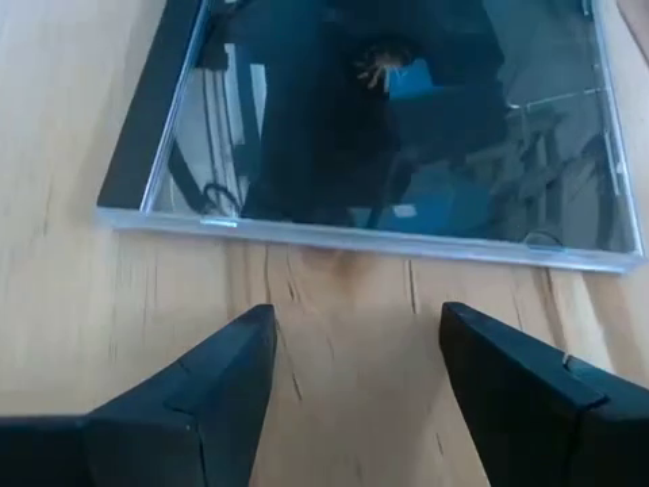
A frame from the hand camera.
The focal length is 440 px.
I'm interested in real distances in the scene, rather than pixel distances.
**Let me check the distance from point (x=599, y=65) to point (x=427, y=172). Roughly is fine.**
Just about 7 centimetres.

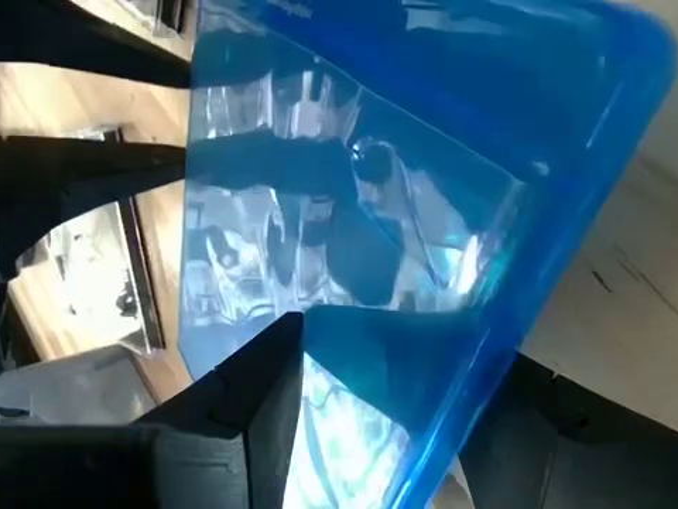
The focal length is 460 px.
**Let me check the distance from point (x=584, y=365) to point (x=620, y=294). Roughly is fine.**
Just about 2 centimetres.

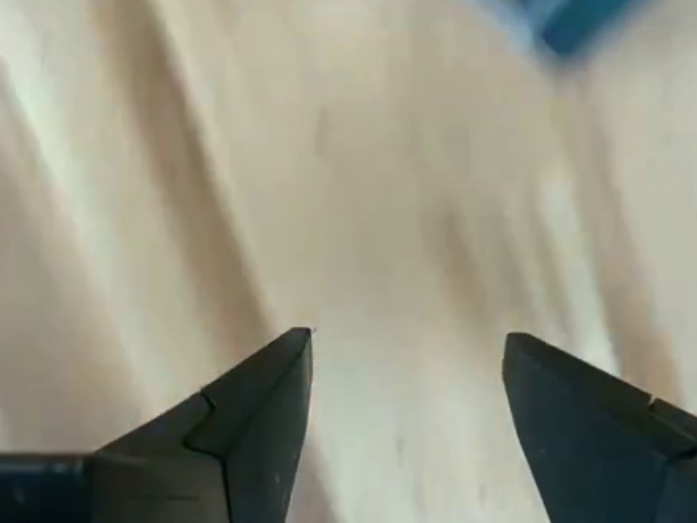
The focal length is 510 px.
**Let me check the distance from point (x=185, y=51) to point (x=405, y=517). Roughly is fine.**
Just about 14 centimetres.

